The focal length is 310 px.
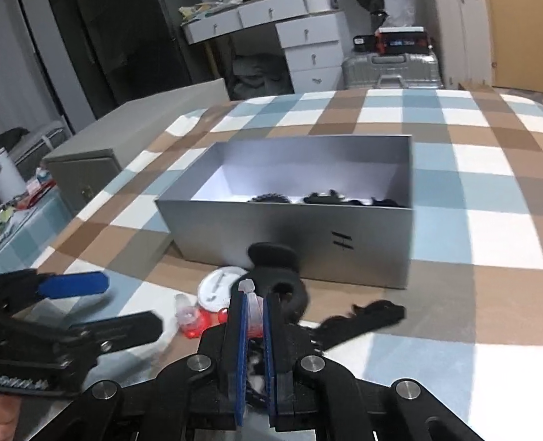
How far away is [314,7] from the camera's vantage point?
1.374 meters

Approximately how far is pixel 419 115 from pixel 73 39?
2.934m

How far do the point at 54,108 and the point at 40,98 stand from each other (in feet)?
0.782

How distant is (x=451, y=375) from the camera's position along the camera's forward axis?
0.132 m

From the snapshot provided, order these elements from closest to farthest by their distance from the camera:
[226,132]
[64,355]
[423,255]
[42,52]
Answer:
[64,355], [423,255], [226,132], [42,52]

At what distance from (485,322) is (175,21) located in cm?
221.5

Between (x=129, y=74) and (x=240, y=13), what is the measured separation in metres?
1.113

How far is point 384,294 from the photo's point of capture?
188 millimetres

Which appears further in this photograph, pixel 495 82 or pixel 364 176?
pixel 495 82

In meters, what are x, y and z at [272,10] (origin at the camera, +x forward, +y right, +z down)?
(1.423, 0.020, -1.165)

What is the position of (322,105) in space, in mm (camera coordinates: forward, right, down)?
(499, 89, -196)

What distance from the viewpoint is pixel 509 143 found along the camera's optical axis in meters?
0.285

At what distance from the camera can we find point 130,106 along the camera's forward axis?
2.562ft

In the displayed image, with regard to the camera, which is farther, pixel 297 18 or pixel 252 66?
pixel 252 66

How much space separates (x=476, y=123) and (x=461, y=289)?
291 mm

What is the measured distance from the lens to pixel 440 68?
4.303 ft

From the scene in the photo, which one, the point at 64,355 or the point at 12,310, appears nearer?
the point at 64,355

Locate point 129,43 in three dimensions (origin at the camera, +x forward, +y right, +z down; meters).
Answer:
(1.853, -1.040, -1.329)

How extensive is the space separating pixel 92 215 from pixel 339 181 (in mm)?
335

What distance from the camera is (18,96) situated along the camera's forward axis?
88.59 inches

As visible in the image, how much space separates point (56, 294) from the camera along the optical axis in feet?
0.609

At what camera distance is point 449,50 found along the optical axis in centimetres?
119.5

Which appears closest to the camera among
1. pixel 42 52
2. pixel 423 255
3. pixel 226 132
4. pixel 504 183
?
pixel 423 255
